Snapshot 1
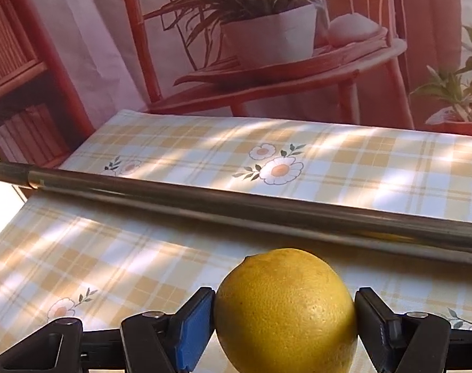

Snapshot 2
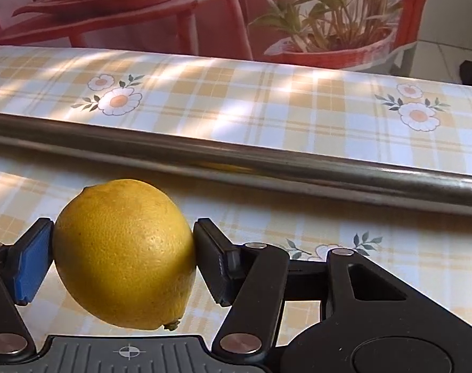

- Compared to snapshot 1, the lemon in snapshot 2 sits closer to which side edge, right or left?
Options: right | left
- left
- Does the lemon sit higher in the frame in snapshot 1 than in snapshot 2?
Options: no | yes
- no
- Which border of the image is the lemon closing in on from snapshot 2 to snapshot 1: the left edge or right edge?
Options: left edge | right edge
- right edge
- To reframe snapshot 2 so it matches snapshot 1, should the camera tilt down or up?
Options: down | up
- up
